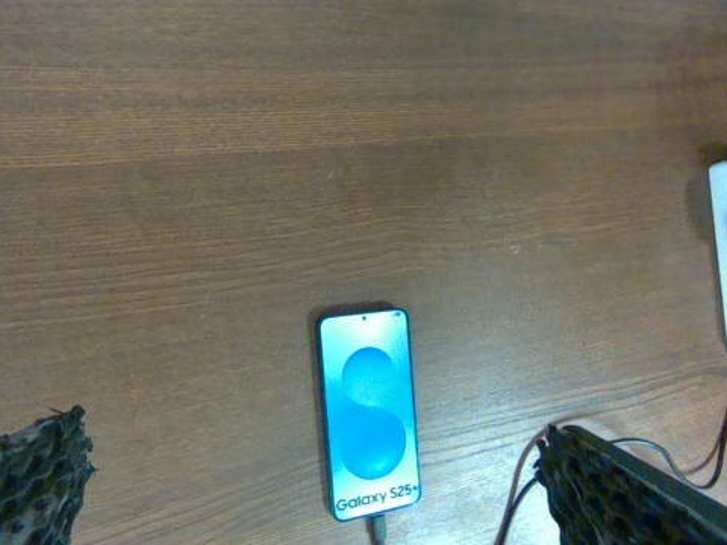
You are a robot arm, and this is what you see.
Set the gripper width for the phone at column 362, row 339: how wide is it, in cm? around 7.3 cm
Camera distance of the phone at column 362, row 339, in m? around 0.378 m
